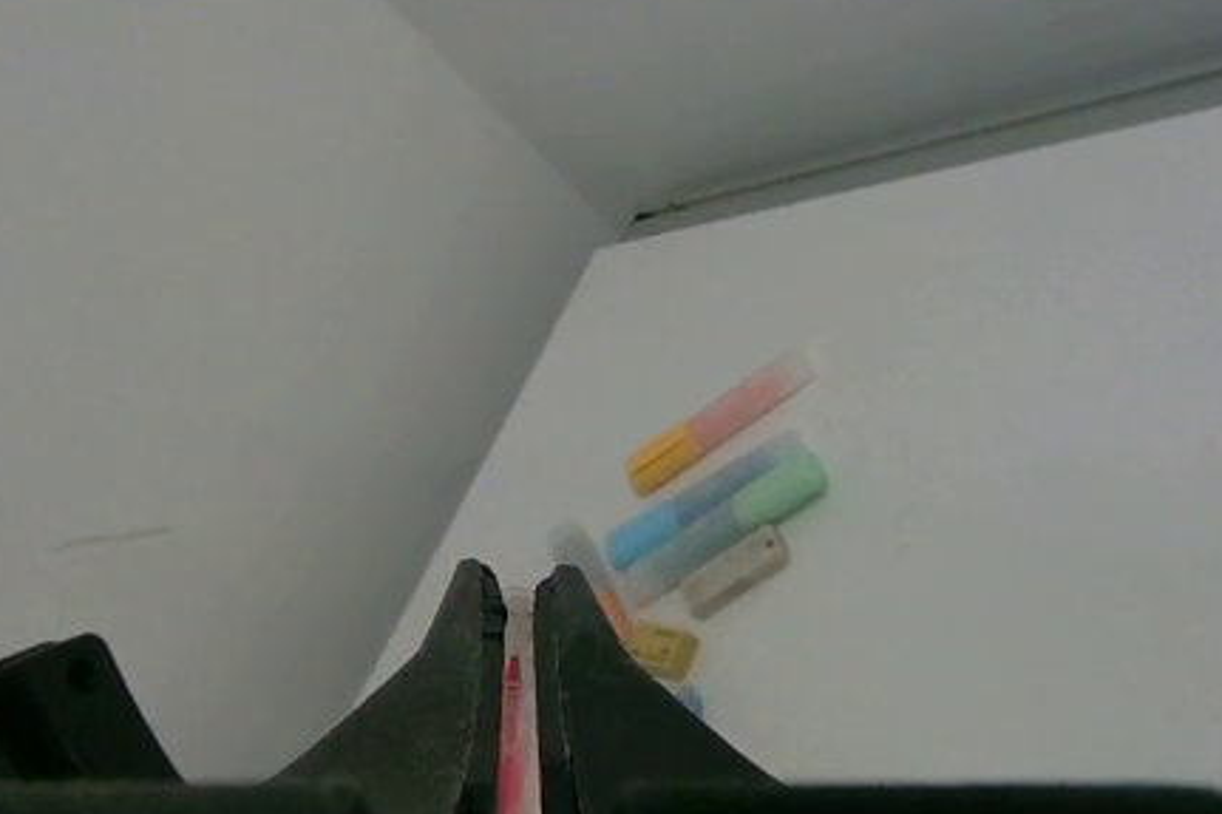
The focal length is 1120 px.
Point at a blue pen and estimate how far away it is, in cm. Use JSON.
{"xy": [647, 531], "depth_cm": 57.4}
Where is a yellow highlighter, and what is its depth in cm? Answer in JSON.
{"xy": [667, 455], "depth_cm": 60.5}
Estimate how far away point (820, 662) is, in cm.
46.7
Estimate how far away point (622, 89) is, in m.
0.79
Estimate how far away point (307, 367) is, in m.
0.79
